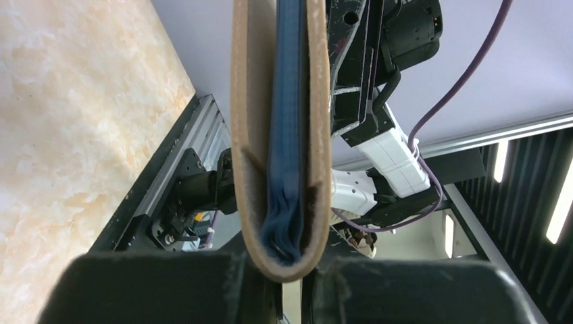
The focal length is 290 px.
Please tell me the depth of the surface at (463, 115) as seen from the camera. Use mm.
Along the camera's viewing axis, the surface at (463, 115) is 733 millimeters out.
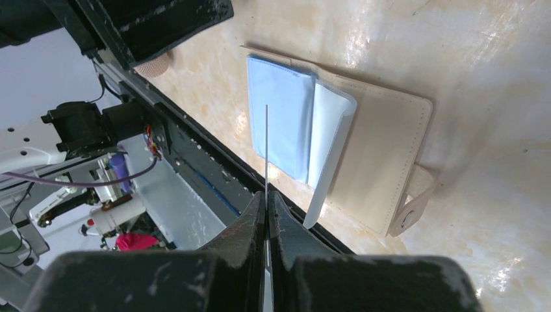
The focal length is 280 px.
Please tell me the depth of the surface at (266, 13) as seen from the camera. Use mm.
Along the camera's viewing axis, the surface at (266, 13) is 205 millimeters out.
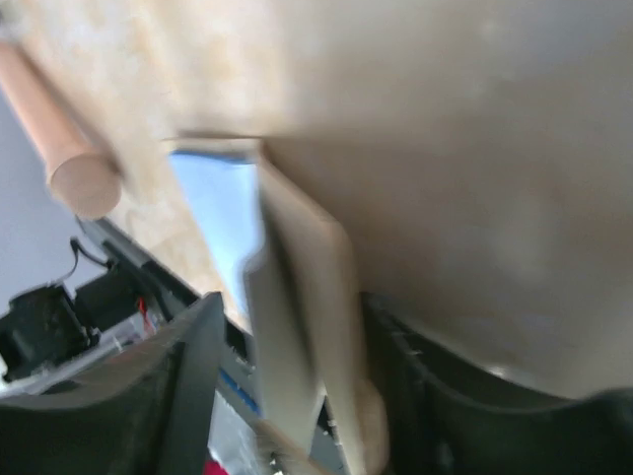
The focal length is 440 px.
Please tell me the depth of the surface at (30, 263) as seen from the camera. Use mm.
Along the camera's viewing axis, the surface at (30, 263) is 719 millimeters out.
